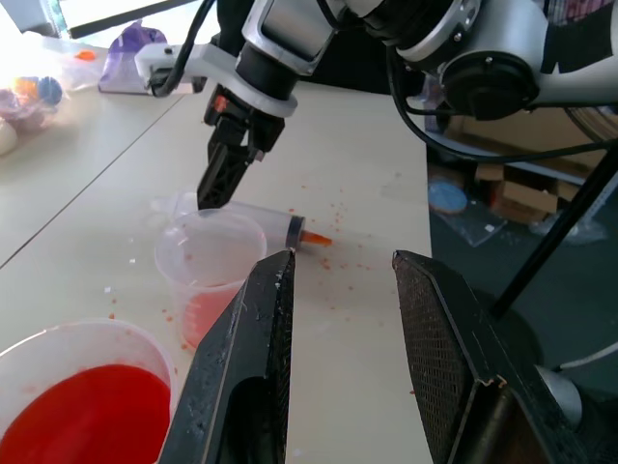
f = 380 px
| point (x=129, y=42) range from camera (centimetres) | 59.0 |
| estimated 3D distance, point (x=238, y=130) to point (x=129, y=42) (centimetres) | 43.1 |
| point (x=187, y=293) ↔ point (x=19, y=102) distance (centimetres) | 39.4 |
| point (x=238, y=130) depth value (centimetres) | 29.5 |
